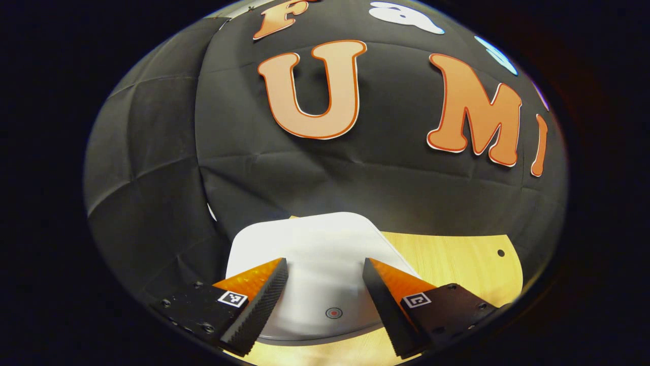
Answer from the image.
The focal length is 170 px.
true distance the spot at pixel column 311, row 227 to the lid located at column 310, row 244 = 4 cm
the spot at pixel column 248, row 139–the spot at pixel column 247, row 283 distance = 54 cm
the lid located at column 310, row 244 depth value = 22 cm
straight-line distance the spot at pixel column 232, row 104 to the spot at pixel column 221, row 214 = 56 cm
